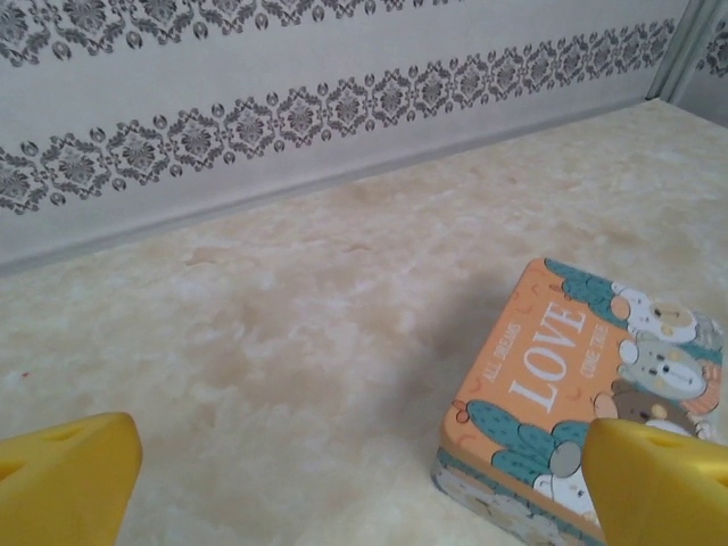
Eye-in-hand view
nearer the camera? pixel (x=241, y=389) or pixel (x=410, y=486)
Reply in plain English.
=> Pixel (x=410, y=486) is nearer the lens.
How far do you reckon pixel (x=714, y=292) is from pixel (x=638, y=333)? Reply in plain English.
=> Best guess: 19.6 centimetres.
distance from camera to pixel (x=537, y=309)? Reply in plain English.
=> 30.3 centimetres, roughly.
How far into the scene is pixel (x=339, y=485), counting from the camera? Reply in plain English.
=> Close to 29.3 centimetres.
